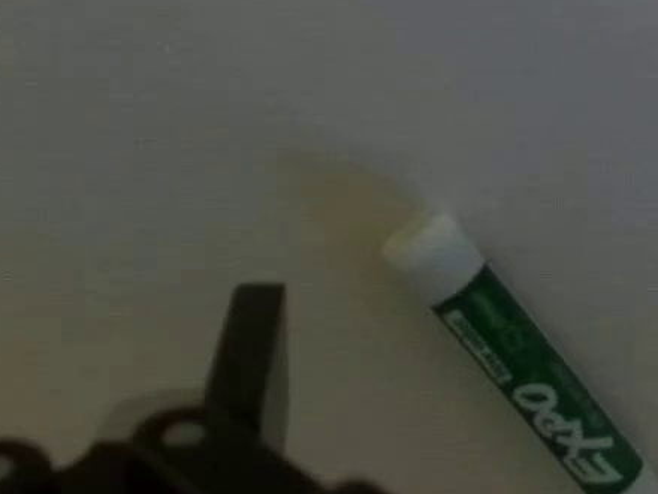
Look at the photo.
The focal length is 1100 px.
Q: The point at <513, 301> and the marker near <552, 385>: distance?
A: 0.9 in
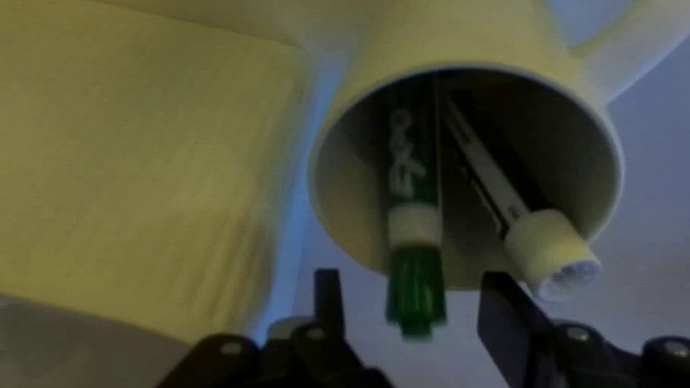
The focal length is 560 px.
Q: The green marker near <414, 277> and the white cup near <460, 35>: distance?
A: 2.7 in
